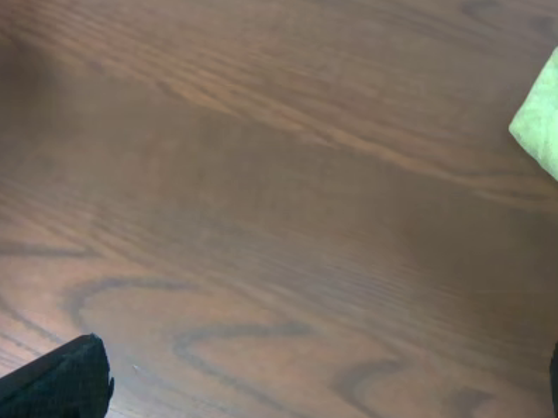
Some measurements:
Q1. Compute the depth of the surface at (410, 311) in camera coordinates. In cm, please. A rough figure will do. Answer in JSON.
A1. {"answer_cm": 39}

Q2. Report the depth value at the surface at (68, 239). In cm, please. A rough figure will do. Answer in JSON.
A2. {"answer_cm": 42}

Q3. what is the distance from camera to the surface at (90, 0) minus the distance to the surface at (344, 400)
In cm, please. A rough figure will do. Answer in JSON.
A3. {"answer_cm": 19}

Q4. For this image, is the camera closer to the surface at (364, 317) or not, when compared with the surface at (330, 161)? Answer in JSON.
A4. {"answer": true}

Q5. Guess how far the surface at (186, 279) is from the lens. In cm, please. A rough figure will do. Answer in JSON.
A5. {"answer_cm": 41}

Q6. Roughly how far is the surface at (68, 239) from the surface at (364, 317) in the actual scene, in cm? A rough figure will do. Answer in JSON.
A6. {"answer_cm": 27}

